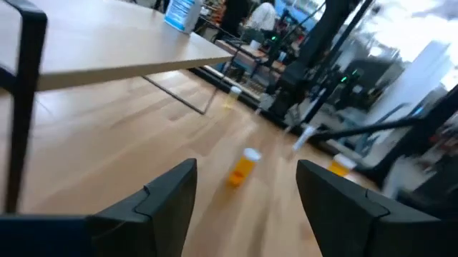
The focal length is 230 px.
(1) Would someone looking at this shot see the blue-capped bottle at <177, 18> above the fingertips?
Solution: yes
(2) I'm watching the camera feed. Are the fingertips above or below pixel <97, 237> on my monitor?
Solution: above
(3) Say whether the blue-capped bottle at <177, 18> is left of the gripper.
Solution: yes
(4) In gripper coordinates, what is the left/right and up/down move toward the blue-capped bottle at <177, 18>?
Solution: 10.5 cm left, 10.3 cm up
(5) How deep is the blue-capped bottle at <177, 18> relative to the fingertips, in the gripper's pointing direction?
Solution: 35.0 cm
